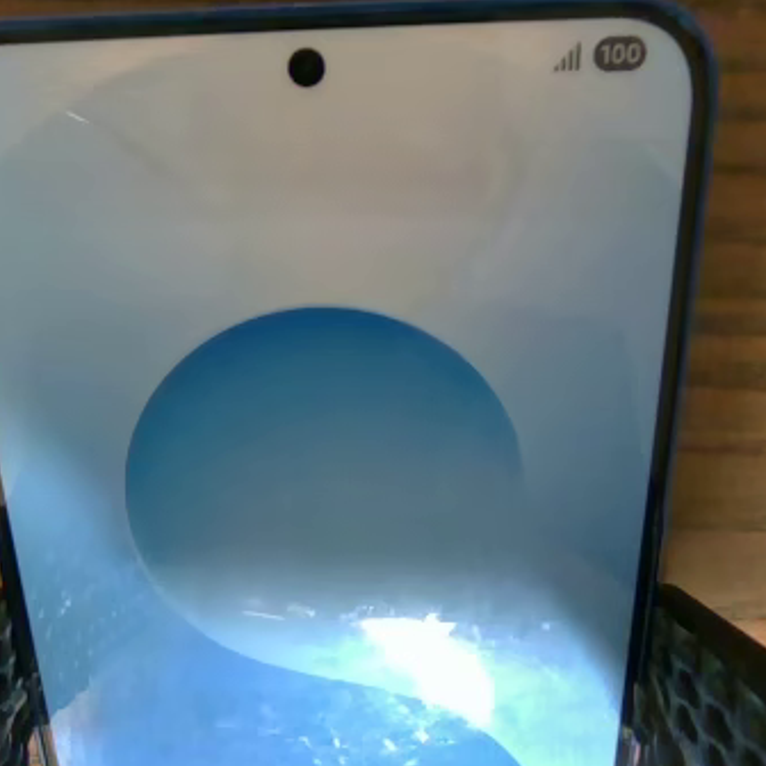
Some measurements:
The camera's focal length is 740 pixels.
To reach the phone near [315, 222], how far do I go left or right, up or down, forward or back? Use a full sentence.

In the tool frame, the phone near [315, 222] is offset from the fingertips by 1 millimetre right, 54 millimetres up and 0 millimetres forward.

